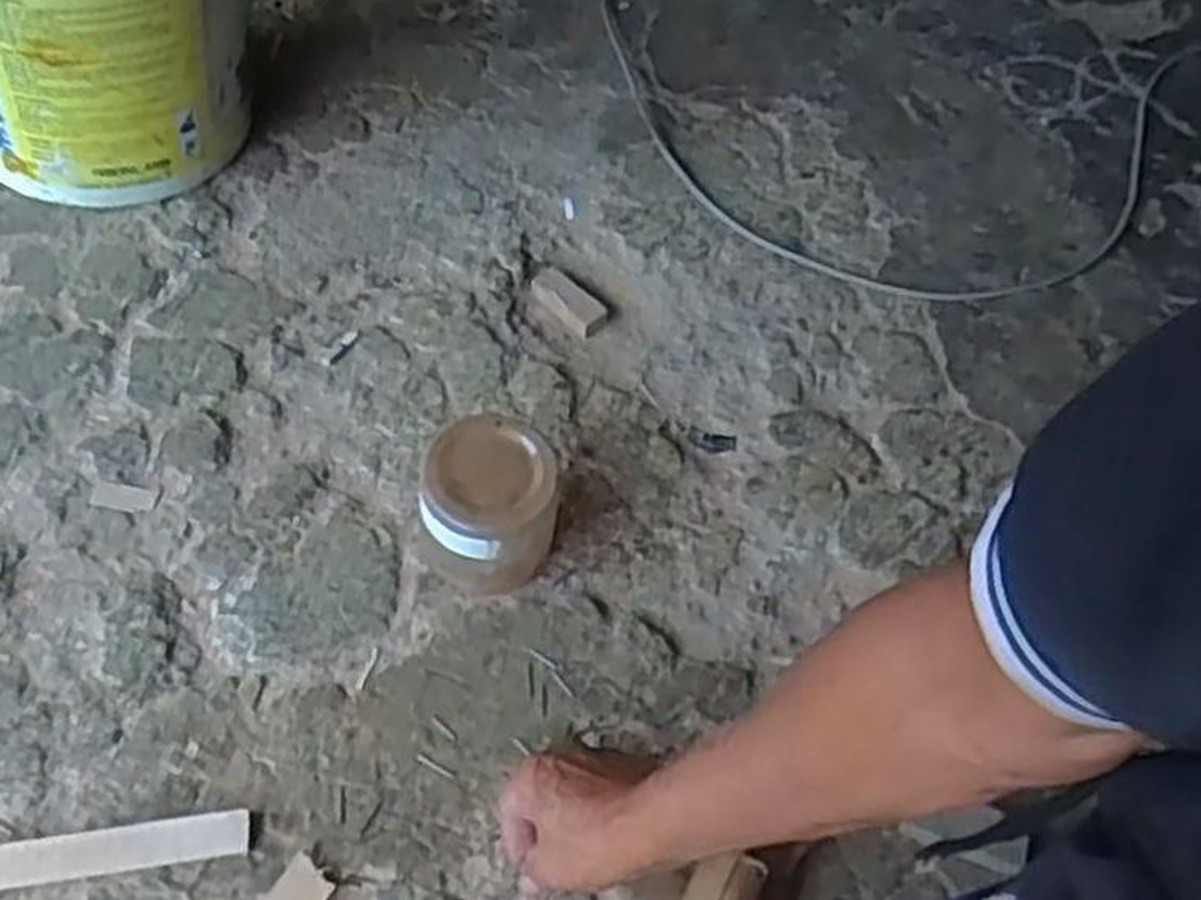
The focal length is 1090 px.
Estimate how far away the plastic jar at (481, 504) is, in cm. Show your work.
Endpoints: (488, 413), (488, 594)
Real size ≈ 12.7 cm
Apparent size = 594 - 413 = 181 px
Distance = focal length · real size / apparent size = 1090 · 12.7 / 181 = 76.5 cm
